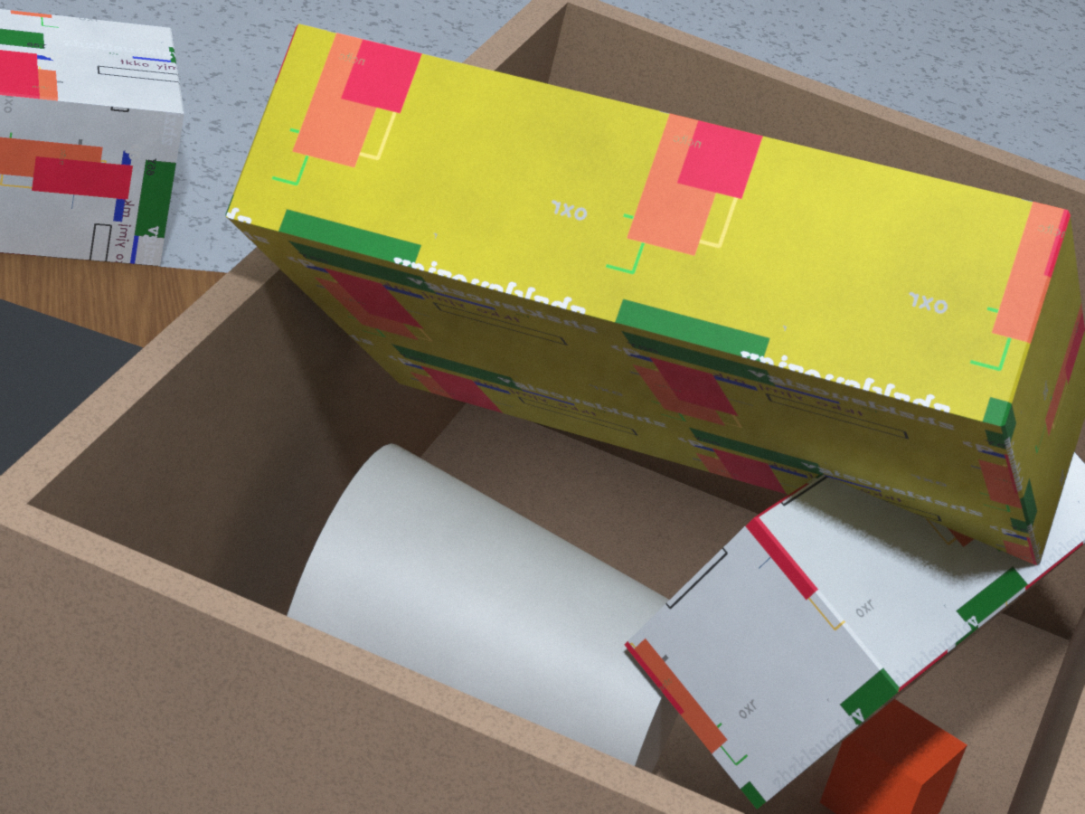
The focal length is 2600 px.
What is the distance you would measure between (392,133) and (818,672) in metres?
0.188

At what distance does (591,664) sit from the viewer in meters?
0.757

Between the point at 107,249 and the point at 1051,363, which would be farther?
the point at 107,249

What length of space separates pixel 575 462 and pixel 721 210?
0.342 metres

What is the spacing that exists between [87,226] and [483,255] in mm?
395

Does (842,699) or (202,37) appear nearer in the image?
(842,699)

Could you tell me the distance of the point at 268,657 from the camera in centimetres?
58.4

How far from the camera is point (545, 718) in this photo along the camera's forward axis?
75.9 cm

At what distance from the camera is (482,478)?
3.101 feet

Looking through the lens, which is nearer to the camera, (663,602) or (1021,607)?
(663,602)

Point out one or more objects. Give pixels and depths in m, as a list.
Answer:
- cup (485, 606): 0.761 m
- block (893, 766): 0.814 m

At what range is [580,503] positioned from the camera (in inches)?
37.24

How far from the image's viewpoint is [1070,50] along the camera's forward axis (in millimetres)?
1403

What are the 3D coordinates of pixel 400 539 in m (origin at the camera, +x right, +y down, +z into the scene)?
(-0.042, 0.039, 0.767)

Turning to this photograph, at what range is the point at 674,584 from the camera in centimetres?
91.7

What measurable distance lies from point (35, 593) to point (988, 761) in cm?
38.9

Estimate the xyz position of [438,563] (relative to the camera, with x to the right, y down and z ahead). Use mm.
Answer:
(-31, 46, 765)

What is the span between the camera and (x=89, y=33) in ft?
3.342
